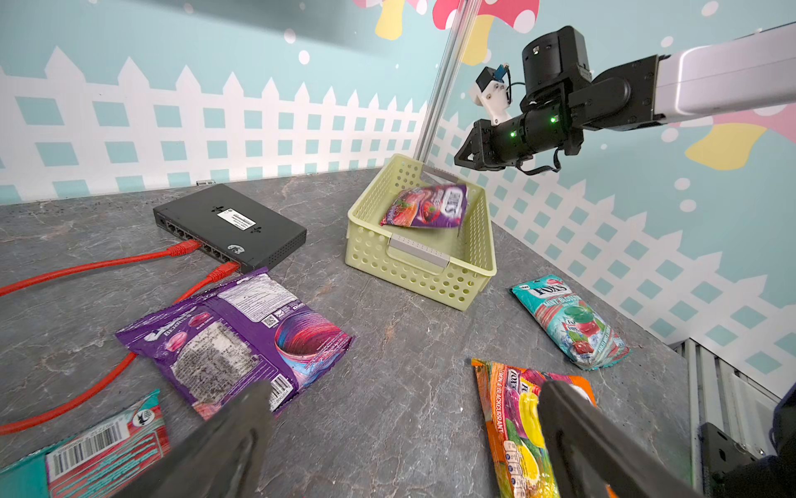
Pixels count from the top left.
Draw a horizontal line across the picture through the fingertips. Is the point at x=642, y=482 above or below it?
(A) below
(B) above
A
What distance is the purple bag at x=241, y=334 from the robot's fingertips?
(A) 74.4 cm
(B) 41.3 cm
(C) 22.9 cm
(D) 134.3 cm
C
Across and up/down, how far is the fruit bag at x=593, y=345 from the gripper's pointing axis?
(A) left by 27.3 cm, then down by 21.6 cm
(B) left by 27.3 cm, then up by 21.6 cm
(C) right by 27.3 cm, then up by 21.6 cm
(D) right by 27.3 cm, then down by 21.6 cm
D
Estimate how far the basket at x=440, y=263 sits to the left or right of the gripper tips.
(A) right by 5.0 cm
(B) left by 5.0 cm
A
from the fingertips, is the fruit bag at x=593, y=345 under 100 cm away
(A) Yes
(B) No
A
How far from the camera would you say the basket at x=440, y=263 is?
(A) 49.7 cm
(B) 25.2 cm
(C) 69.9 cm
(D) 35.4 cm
D
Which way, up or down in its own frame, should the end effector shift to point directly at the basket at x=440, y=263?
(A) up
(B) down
B
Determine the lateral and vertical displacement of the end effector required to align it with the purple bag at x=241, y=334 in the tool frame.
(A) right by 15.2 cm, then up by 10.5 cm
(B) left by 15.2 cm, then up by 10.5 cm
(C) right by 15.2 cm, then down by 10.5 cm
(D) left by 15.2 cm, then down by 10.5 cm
D
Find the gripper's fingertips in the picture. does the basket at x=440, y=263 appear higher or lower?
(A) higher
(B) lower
A
